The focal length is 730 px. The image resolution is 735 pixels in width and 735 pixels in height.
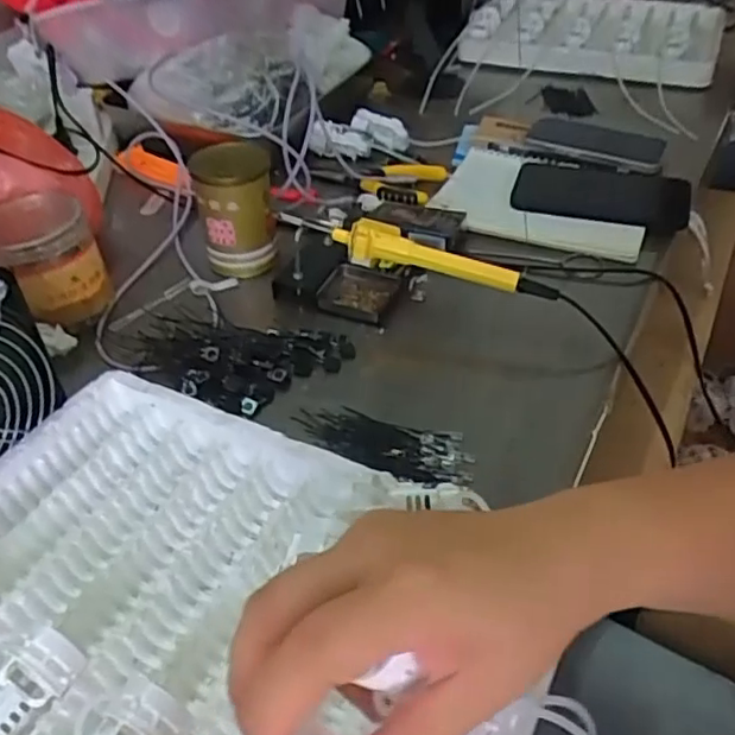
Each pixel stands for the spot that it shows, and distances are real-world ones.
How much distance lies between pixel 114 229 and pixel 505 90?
54.1 cm

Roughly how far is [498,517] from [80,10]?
2.378ft

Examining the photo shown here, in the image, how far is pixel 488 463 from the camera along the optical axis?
67.8 centimetres

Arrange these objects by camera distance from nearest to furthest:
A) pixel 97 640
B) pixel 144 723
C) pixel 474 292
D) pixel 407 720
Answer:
pixel 407 720 → pixel 144 723 → pixel 97 640 → pixel 474 292

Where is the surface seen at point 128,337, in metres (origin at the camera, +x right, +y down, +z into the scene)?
(-0.194, -0.024, 0.590)

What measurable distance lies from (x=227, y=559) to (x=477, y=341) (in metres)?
0.316

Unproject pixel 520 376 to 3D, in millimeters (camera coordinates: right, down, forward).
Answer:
(132, 8, 627)

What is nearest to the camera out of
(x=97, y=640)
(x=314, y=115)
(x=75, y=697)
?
(x=75, y=697)

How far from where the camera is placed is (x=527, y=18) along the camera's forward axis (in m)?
1.043

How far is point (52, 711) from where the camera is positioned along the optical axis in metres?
0.344

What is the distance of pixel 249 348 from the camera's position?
0.566 metres

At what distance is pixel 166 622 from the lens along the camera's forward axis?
397 millimetres

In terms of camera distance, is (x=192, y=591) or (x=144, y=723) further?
(x=192, y=591)

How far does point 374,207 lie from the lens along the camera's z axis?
73.1cm

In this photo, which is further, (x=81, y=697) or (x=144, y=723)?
(x=81, y=697)

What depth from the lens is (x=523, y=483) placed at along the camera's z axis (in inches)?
26.65

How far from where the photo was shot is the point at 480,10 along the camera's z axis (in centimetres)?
101.3

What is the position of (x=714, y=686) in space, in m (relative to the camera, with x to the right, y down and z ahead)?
(0.233, 0.214, 0.486)

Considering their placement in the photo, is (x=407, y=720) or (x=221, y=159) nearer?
(x=407, y=720)

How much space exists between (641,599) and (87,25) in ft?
2.538

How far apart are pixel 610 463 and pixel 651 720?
255 millimetres

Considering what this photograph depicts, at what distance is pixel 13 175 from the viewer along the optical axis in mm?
583

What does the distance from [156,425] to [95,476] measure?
0.054 m
